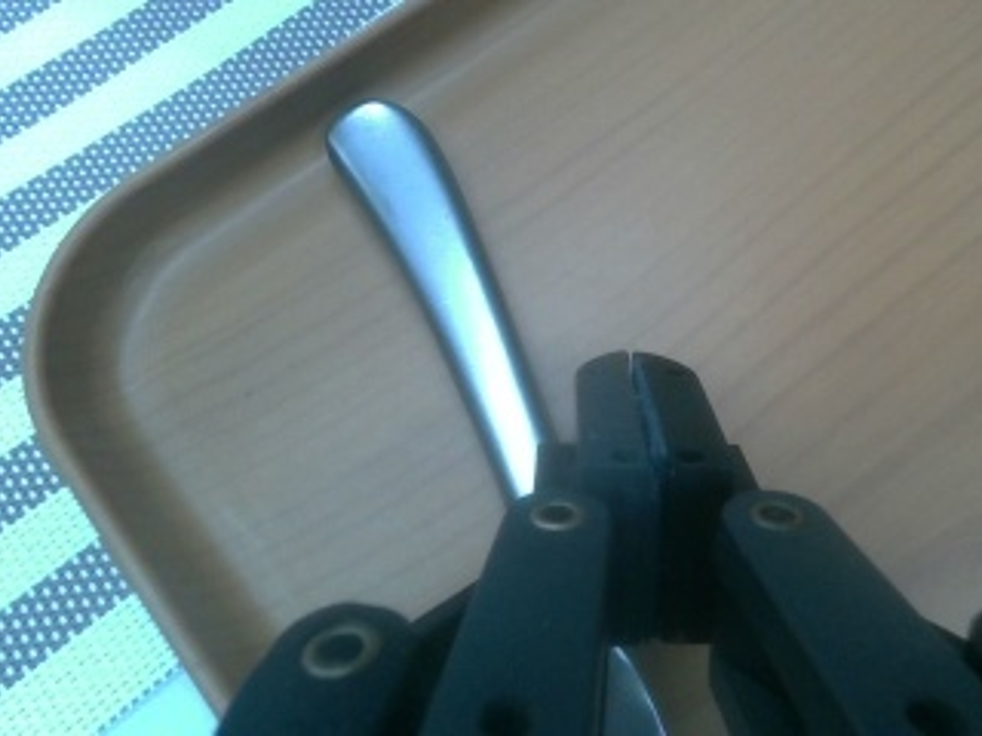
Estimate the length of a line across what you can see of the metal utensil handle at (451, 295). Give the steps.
Real size: about 1.3 cm
Opposite edges: (424, 309), (492, 274)
Apparent size = sqrt((492 - 424)^2 + (309 - 274)^2) = 76 px
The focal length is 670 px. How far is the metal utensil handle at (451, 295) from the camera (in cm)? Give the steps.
Depth = focal length * real size / apparent size = 670 * 1.3 / 76 = 11.5 cm
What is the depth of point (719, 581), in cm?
7.6
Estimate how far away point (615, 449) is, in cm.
7.9
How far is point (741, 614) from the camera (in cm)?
7.0
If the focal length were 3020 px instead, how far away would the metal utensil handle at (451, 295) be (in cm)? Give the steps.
Depth = focal length * real size / apparent size = 3020 * 1.3 / 76 = 51.7 cm
